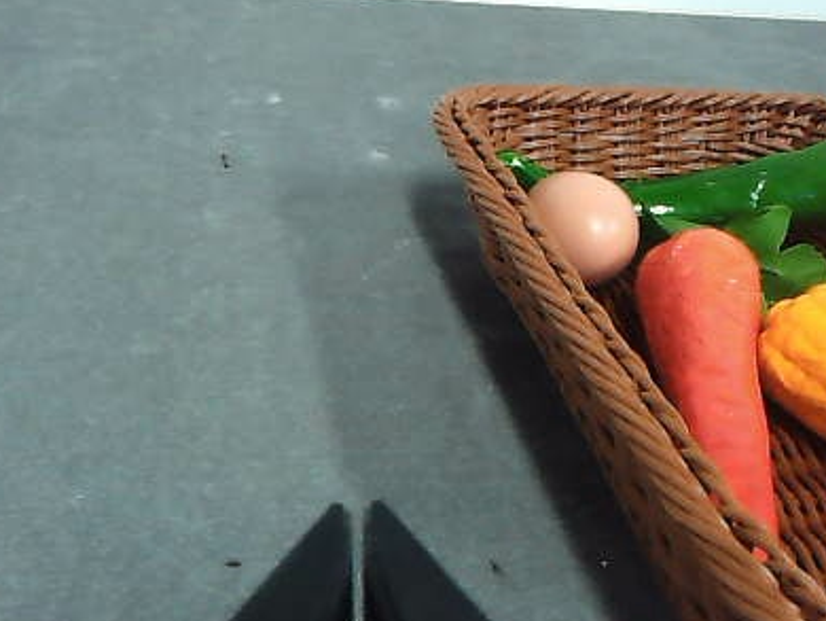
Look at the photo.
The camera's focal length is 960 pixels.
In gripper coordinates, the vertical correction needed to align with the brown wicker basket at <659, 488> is 4.9 cm down.
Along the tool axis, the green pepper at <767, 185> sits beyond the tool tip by 27.5 cm.
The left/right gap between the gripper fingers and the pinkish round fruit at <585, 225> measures 8.3 cm to the right.
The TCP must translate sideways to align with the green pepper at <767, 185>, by 16.3 cm to the right.
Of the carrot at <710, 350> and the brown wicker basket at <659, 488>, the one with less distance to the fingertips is the brown wicker basket.
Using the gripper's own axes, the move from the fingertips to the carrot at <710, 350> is 10.9 cm to the right, 5.0 cm down and 17.1 cm forward.
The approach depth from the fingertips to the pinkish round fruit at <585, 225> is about 23.7 cm.
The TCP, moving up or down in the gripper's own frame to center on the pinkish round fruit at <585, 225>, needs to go 2.8 cm down.
